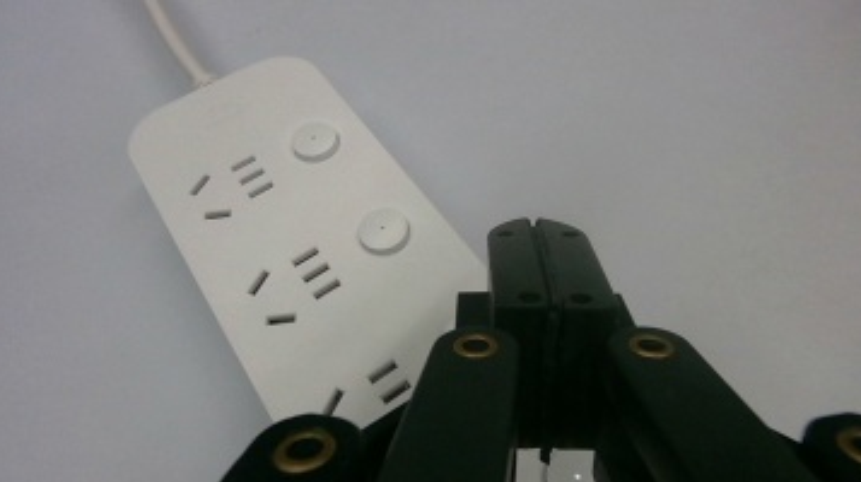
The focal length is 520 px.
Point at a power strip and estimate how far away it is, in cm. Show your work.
Position in the image: (331, 263)
Edge pixels: (206, 298), (413, 184)
Size in pixels = sqrt((413 - 206)**2 + (298 - 184)**2) = 236 px
True size ~ 6.6 cm
Distance from the camera = focal length * true size / size in pixels = 520 * 6.6 / 236 = 14.5 cm
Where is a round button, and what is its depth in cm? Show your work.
Position in the image: (384, 230)
Edge pixels: (358, 232), (408, 232)
Size in pixels = 408 - 358 = 50 px
True size ~ 1.4 cm
Distance from the camera = focal length * true size / size in pixels = 520 * 1.4 / 50 = 14.6 cm
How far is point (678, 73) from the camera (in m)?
0.22
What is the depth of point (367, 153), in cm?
16.4
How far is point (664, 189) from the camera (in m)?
0.19
